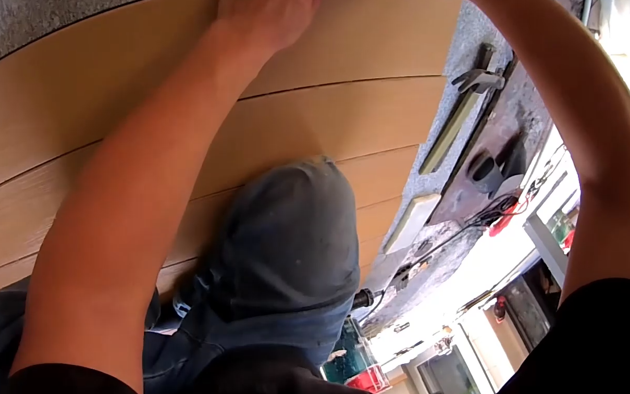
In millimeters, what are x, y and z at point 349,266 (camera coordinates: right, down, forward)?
(49, 97, 448)

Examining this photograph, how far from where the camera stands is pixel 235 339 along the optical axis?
0.365 m

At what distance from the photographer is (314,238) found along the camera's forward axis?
0.412 metres

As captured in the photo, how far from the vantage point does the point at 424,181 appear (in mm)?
771

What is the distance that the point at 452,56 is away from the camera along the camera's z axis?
0.506 metres

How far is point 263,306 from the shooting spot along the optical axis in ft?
1.355

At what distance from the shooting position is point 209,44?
0.762ft

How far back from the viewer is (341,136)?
0.495 m

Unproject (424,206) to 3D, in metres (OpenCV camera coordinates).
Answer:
(0.294, 0.021, 0.830)

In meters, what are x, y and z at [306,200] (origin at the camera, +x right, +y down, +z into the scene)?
(-0.011, 0.005, 0.407)

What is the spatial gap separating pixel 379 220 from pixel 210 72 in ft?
2.079

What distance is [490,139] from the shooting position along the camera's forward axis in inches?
33.46

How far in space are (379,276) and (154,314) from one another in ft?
2.828

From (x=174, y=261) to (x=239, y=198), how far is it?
20.8 cm

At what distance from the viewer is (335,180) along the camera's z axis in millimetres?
421
